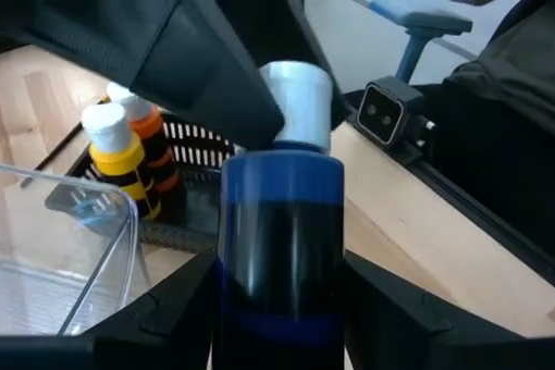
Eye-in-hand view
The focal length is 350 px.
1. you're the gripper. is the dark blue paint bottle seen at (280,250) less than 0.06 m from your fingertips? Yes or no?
yes
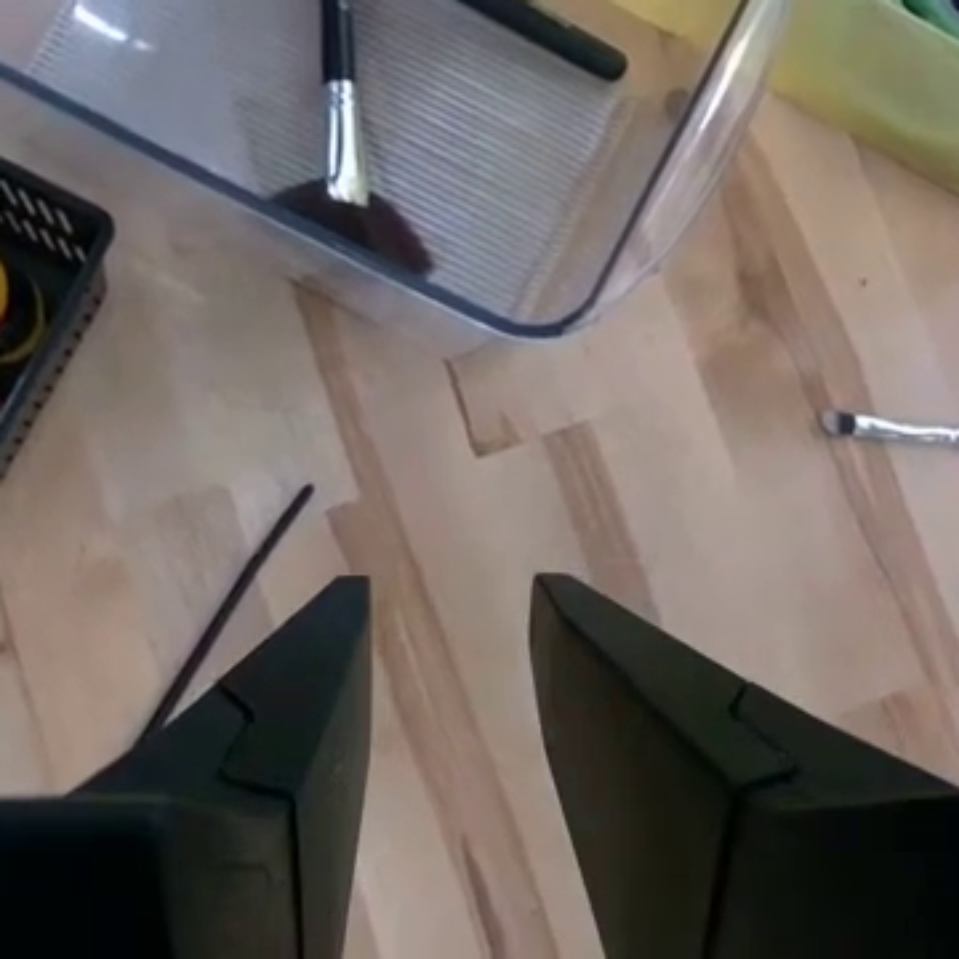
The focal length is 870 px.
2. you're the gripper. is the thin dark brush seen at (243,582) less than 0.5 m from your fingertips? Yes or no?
yes
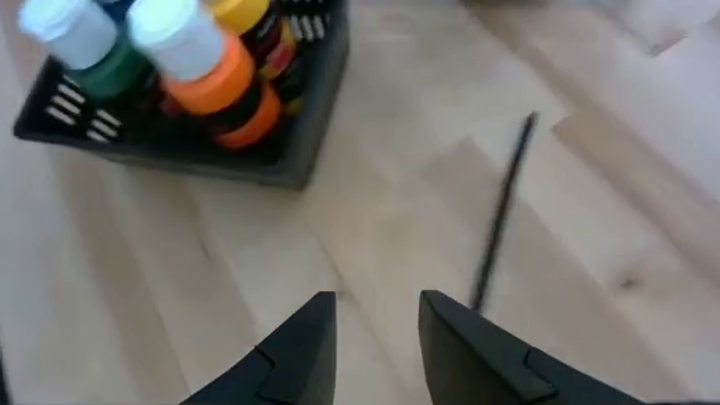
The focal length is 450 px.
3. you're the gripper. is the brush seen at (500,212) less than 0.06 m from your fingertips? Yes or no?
no
